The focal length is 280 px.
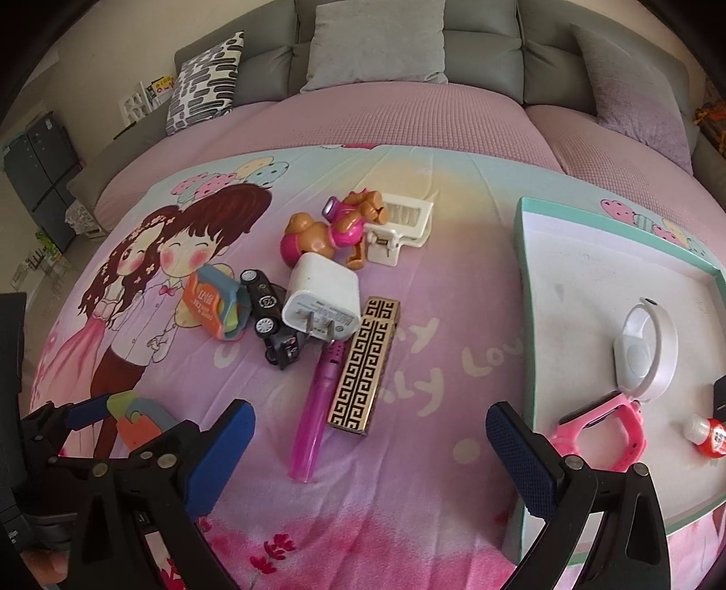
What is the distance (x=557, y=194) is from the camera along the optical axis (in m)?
0.219

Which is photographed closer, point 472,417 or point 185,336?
point 472,417

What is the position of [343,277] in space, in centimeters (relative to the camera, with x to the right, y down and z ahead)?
(-1.5, -2.6, 16.6)

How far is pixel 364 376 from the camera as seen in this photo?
0.144 m

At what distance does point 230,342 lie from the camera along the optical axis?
0.180m

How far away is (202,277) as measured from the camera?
0.185 meters

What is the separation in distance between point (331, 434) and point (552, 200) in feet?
0.918

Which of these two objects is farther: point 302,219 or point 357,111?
point 357,111

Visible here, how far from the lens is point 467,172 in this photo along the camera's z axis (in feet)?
0.808

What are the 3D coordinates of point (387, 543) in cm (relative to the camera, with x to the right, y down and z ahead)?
(1.0, 11.0, 10.6)

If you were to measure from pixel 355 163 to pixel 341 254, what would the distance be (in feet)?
0.503

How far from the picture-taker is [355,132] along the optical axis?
35.8 centimetres

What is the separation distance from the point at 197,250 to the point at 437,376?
0.247 meters

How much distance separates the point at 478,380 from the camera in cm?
14.5

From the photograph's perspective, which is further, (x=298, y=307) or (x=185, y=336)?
(x=185, y=336)

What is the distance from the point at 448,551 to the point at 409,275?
0.561 feet

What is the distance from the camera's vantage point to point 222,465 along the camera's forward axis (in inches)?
3.03

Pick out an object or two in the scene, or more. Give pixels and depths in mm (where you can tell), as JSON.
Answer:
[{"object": "teal-edged tray", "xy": [526, 290], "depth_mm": 143}, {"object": "small red-capped bottle", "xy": [708, 435]}, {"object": "toy dog", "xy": [334, 227], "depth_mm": 172}, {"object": "gold patterned box", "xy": [365, 363], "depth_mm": 148}, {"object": "pink watch", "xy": [603, 430]}, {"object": "white clip", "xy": [399, 226], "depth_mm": 182}]
